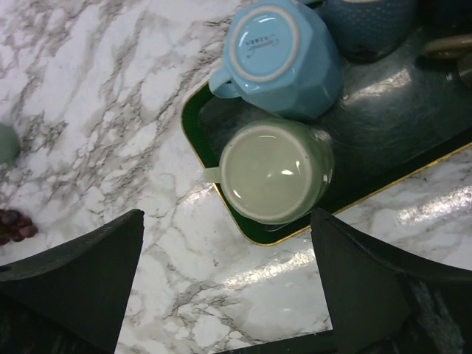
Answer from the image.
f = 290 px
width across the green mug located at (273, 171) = 8 centimeters.
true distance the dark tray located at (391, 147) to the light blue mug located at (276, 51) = 15 centimeters.
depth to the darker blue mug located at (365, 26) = 20 centimeters.
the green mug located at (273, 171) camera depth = 21 centimeters.
